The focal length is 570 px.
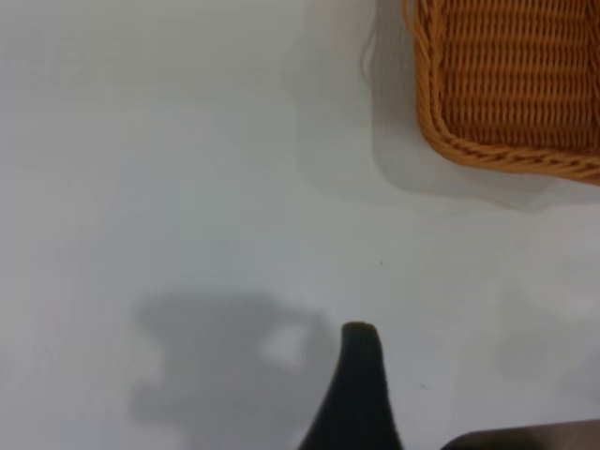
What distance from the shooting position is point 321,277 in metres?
0.43

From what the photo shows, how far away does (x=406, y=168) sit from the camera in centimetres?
45.2

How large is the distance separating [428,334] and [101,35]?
0.34 meters

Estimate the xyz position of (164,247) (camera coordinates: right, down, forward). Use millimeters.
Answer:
(-105, 12, 427)

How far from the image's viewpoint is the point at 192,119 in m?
0.44

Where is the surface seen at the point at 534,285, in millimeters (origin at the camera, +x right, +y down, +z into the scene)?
(178, 42, 451)

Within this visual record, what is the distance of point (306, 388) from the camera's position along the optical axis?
424 mm

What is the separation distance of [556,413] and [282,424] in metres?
0.21

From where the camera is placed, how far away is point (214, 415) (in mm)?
415

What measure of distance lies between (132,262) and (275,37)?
20.6cm

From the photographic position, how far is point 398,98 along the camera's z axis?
0.46 m

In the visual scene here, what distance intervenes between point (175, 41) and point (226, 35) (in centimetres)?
3.9

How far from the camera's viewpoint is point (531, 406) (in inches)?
17.27

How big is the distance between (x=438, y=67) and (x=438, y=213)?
11.6 cm

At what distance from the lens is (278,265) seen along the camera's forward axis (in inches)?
17.06

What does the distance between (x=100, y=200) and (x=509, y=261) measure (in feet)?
1.03

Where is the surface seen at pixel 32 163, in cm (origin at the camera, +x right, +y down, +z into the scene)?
(-20.1, -5.0, 42.5)

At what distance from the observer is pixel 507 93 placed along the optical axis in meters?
0.46
